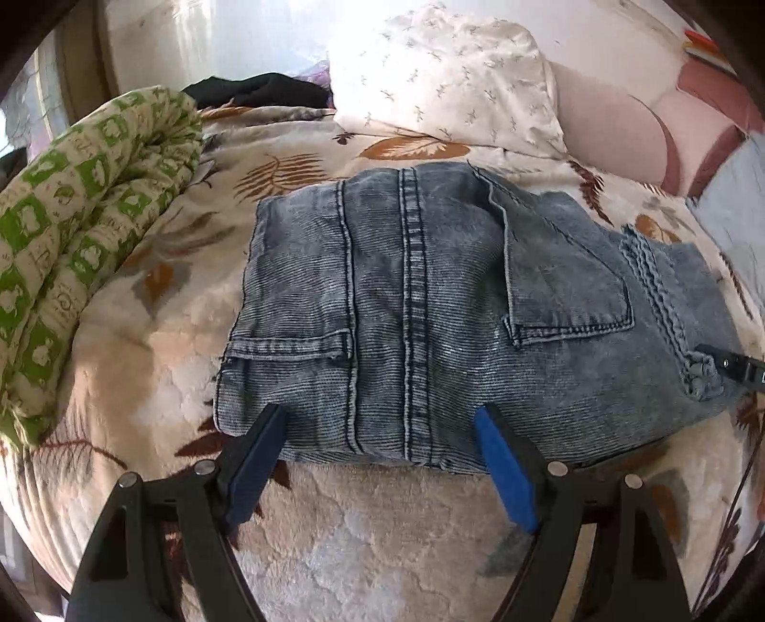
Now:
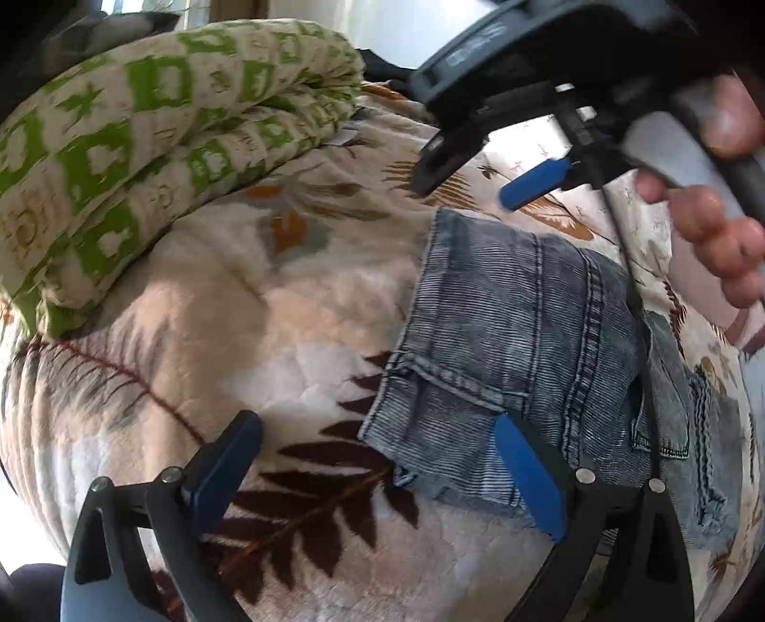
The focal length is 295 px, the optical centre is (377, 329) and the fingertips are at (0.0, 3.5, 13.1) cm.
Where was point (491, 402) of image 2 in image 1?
[308, 352]
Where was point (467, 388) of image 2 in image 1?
[281, 350]
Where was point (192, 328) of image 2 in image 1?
[101, 388]
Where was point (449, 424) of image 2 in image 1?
[278, 392]
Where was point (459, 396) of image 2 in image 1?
[278, 361]
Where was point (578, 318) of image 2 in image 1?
[394, 236]
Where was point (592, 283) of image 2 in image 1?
[405, 195]
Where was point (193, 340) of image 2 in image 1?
[104, 397]
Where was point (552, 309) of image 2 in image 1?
[361, 242]
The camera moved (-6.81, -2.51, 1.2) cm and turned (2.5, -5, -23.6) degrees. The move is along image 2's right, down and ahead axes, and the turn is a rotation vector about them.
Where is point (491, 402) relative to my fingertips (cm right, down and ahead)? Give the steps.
Same point in image 1: (308, 352)
Lens distortion: small
Without the rotation = (308, 352) rotated by (-2.5, 5, 23.6) degrees = (328, 340)
Disparity in x = 328 - 491 = -163 px
Pixels from centre = 328 - 377 = -49 px
Depth = (focal length * move right - pixels from centre * move ahead) / disparity = (295 * (-6.81) - (-49) * 1.2) / (-163) = (-2008.95 - (-58.8)) / (-163) = -1950.15 / (-163) = 12.0 cm
Right of the camera: about 5.0 cm
Down from the camera: about 3.2 cm
From the fingertips = (right, down, depth) - fingertips = (5.0, 3.2, 12.0) - (0.0, 3.5, 13.1) = (5.0, -0.3, -1.1) cm
Between the fingers? no
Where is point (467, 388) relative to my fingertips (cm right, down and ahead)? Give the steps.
Same point in image 1: (281, 350)
Lens distortion: small
Without the rotation = (281, 350) rotated by (-2.5, 5, 23.6) degrees = (305, 328)
Disparity in x = 305 - 467 = -162 px
Pixels from centre = 305 - 377 = -72 px
Depth = (focal length * move right - pixels from centre * move ahead) / disparity = (295 * (-6.81) - (-72) * 1.2) / (-162) = (-2008.95 - (-86.4)) / (-162) = -1922.55 / (-162) = 11.9 cm
Right of the camera: about 3.8 cm
Down from the camera: about 2.5 cm
From the fingertips = (right, down, depth) - fingertips = (3.8, 2.5, 11.9) - (0.0, 3.5, 13.1) = (3.8, -1.0, -1.2) cm
Between the fingers? maybe
